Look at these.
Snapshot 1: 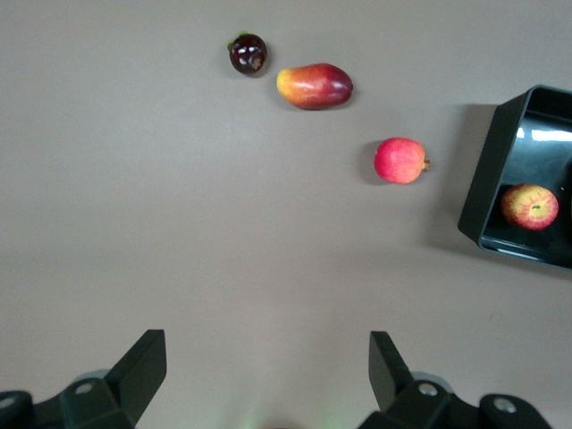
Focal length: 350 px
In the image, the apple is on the right.
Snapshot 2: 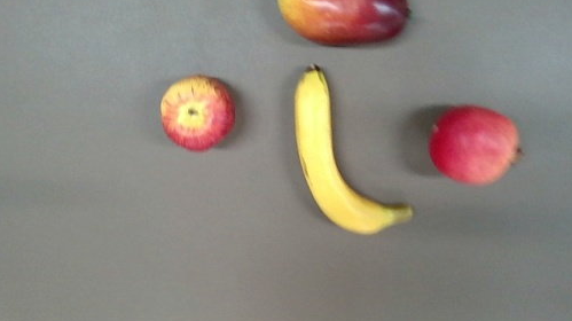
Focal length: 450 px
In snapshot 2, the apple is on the left.
